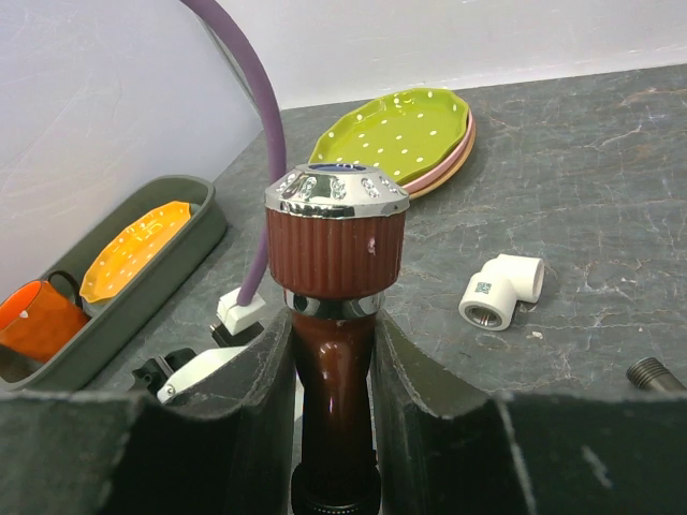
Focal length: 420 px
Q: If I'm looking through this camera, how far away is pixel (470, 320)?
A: 325 millimetres
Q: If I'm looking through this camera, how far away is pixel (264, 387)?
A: 80 millimetres
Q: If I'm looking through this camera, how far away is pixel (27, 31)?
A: 590 millimetres
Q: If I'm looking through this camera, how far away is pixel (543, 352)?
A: 293 millimetres
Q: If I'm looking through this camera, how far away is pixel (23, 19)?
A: 585 millimetres
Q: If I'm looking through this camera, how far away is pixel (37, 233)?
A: 637 millimetres
